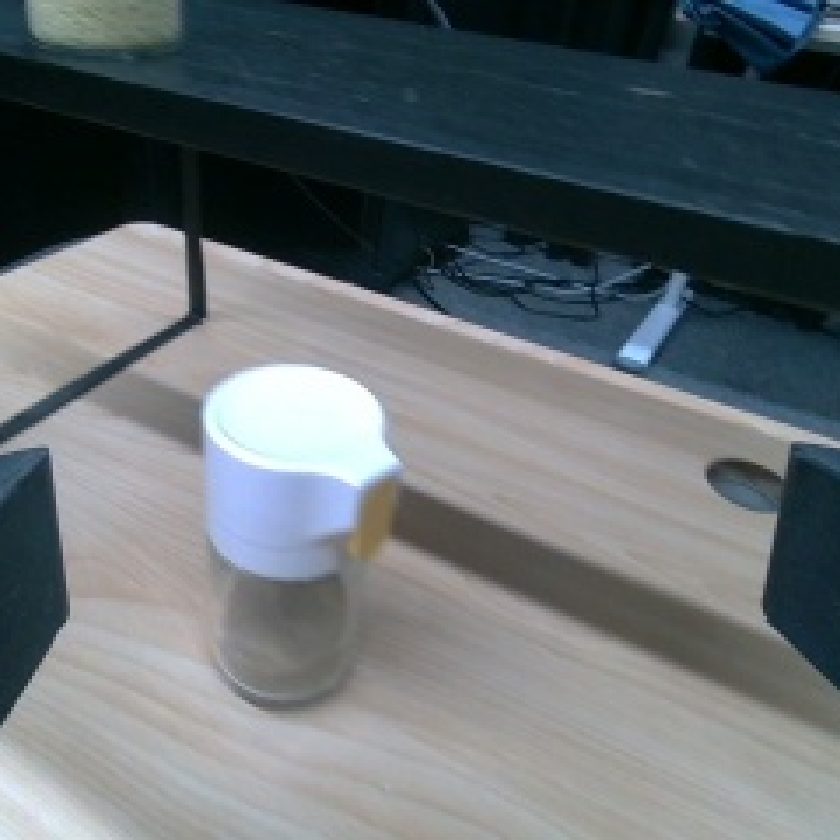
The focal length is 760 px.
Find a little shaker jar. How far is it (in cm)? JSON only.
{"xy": [295, 530], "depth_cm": 23.3}
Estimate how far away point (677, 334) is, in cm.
185.6
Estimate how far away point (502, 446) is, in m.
0.444
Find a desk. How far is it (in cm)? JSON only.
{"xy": [579, 698], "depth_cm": 30.5}
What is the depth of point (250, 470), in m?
0.224
